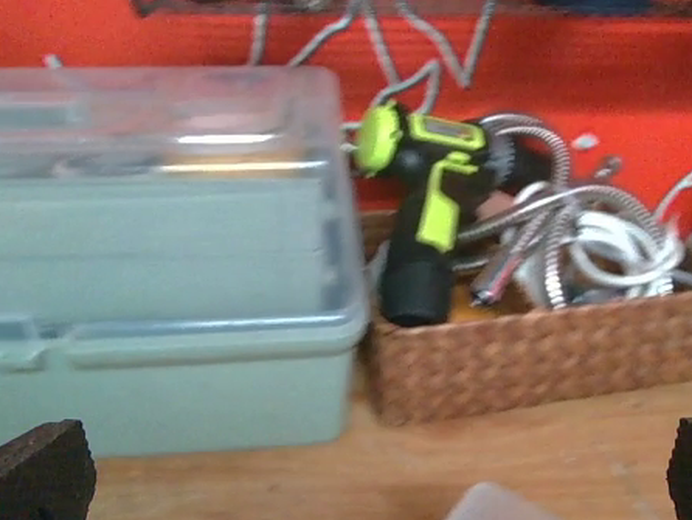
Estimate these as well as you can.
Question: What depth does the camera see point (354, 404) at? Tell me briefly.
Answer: Maybe 0.451 meters.

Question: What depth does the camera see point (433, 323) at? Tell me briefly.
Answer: Maybe 0.392 meters.

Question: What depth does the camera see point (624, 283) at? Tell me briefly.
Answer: Maybe 0.433 meters.

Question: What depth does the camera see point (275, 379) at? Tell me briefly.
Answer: Maybe 0.368 meters.

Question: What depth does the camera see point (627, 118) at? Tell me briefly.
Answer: Maybe 0.541 meters.

